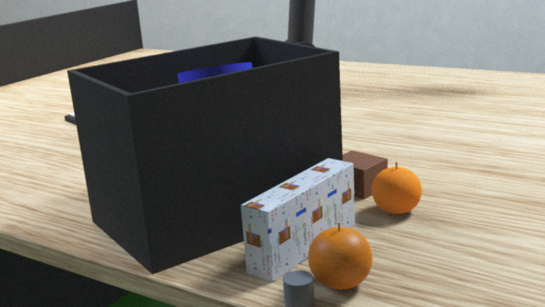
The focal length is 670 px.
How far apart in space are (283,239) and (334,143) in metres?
0.201

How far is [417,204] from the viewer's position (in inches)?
37.09

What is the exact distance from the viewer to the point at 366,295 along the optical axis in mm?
729

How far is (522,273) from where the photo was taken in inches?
29.57

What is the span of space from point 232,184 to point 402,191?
0.226m

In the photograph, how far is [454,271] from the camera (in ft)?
2.509

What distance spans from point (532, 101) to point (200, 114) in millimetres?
864

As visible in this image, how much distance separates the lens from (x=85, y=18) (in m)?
2.085

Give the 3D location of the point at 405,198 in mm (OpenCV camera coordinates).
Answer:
(175, 60, 886)

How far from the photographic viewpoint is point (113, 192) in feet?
2.794

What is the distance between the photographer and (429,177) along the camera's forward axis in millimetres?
1035

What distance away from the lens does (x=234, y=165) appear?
835mm

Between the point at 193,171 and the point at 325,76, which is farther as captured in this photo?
the point at 325,76

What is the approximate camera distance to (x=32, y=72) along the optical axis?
1.949 m

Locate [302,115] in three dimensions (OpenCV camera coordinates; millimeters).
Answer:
(38, -50, 877)

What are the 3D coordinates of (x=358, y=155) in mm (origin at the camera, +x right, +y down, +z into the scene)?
(130, 2, 1017)

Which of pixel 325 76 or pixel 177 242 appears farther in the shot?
pixel 325 76

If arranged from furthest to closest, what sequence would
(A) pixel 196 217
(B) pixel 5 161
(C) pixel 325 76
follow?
(B) pixel 5 161 → (C) pixel 325 76 → (A) pixel 196 217

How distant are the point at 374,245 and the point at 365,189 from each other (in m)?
0.147

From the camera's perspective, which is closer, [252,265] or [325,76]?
[252,265]

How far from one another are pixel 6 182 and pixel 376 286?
696 mm

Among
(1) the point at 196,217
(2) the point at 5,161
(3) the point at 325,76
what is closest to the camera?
(1) the point at 196,217

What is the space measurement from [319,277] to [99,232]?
13.83 inches
